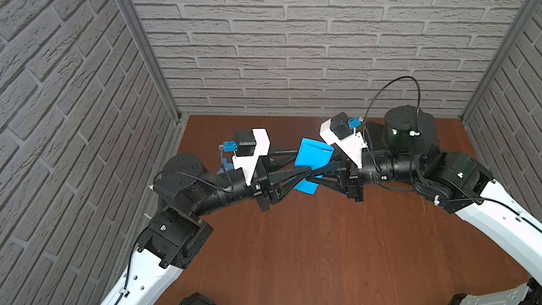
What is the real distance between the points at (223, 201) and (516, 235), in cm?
42.8
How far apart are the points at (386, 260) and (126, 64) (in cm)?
97.5
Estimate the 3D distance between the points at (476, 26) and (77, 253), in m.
1.294
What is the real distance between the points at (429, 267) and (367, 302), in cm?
20.9
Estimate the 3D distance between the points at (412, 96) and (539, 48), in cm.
41.4
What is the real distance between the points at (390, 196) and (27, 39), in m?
0.988
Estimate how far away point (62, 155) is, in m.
0.684
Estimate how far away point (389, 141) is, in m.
0.476
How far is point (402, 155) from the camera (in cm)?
47.0
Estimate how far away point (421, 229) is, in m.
0.935
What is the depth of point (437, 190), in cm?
43.5
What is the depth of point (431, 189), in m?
0.441
